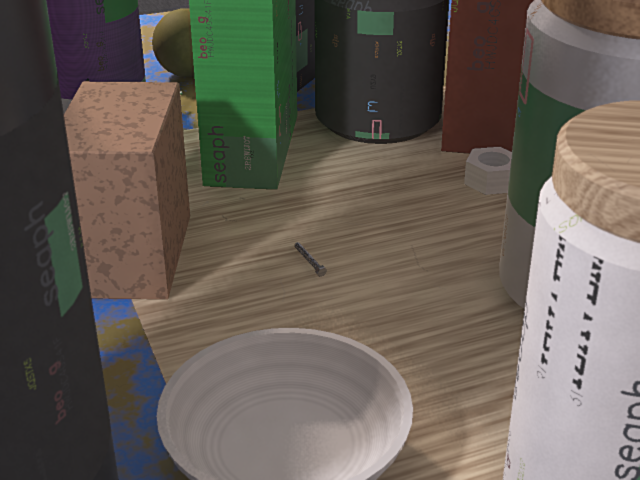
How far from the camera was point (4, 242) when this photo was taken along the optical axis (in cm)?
23.2

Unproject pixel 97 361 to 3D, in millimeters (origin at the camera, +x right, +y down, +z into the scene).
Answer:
(-64, 35, 288)

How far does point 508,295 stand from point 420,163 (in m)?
0.127

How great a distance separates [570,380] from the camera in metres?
0.273

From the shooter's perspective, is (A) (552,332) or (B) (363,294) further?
(B) (363,294)

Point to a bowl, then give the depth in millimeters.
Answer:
(285, 409), 368 millimeters

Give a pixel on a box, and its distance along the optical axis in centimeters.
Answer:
(129, 185), 40.4 centimeters

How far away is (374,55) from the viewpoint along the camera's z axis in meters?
0.528

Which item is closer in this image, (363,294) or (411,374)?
(411,374)

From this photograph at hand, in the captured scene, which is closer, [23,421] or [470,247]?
[23,421]

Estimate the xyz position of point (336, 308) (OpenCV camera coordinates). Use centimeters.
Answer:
(0.7, 2.9, 42.9)

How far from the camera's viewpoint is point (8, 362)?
24.5 centimetres

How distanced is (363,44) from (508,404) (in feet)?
0.745

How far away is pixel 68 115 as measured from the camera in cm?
42.5

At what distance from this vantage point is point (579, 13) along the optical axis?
13.71 inches

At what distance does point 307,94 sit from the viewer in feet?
2.036

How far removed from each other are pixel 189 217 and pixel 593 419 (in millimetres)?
264

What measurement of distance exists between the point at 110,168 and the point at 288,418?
0.405 feet

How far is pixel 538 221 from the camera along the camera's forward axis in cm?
27.4
